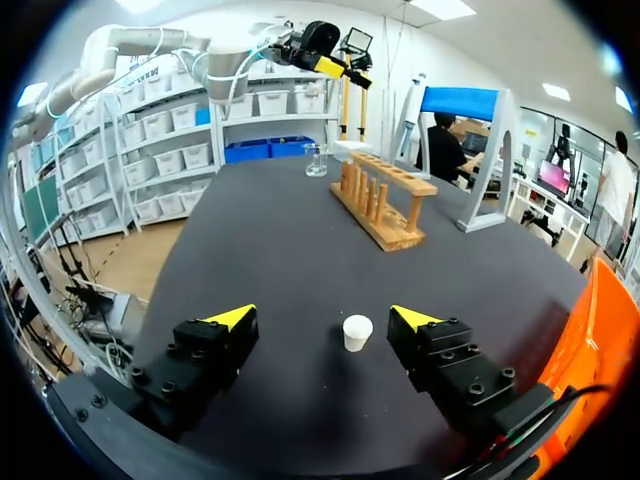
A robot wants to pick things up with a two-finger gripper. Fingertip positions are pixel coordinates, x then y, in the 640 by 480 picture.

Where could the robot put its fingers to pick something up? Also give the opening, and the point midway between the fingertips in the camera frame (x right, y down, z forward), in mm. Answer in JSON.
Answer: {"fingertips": [[328, 337], [380, 340]], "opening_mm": 42, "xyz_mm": [24, 83, 151]}

